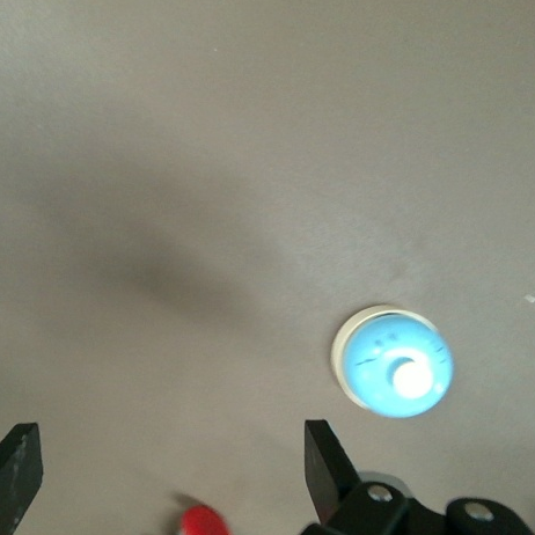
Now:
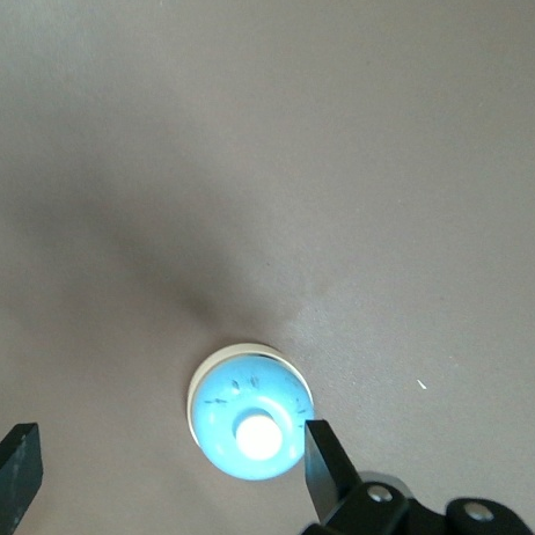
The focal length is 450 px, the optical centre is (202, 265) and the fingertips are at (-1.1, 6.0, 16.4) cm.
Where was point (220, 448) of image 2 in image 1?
[379, 396]
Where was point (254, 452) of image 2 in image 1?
[410, 392]
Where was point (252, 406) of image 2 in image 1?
[398, 356]
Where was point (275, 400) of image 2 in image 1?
[413, 347]
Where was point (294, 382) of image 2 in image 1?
[424, 328]
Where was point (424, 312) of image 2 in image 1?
[515, 237]
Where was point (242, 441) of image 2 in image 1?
[399, 386]
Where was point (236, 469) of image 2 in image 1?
[397, 410]
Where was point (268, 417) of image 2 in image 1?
[414, 362]
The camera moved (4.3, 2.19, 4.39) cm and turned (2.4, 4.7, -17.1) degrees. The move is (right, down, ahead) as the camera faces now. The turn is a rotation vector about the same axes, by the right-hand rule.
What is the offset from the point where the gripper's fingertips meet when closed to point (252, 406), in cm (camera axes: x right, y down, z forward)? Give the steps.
Match in image 1: (398, 356)
Lens distortion: small
Corrected for the turn = (398, 356) rotated by (-2.4, -4.7, 17.1) degrees = (321, 420)
Shift in x = 321 - 252 = 69 px
Pixels from centre = 321 - 202 = 119 px
Depth = (focal length * move right - pixels from centre * move ahead) / shift = (450 * 4.3 - 119 * 4.39) / 69 = (1935 - 522.41) / 69 = 1412.59 / 69 = 20.5 cm
Right of the camera = (x - centre x) * depth / focal length = (252 - 202) * 20.5 / 450 = 2.3 cm
Down from the camera = (y - centre y) * depth / focal length = (406 - 265) * 20.5 / 450 = 6.4 cm
From the fingertips = (right, down, depth) - fingertips = (2.3, 6.4, 20.5) - (-1.1, 6.0, 16.4) = (3.4, 0.4, 4.1) cm
Would closing now pinch that exact spot? no
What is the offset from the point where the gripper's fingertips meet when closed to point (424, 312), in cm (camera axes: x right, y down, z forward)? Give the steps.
Match in image 1: (515, 237)
Lens distortion: small, but the parallax is too slight for a reliable depth
Depth by eye ~ 23.3 cm
Right of the camera = (x - centre x) * depth / focal length = (424 - 202) * 23.3 / 450 = 11.5 cm
Down from the camera = (y - centre y) * depth / focal length = (312 - 265) * 23.3 / 450 = 2.4 cm
From the fingertips = (right, down, depth) - fingertips = (11.5, 2.4, 23.3) - (-1.1, 6.0, 16.4) = (12.6, -3.6, 6.9) cm
Would closing now pinch that exact spot? no
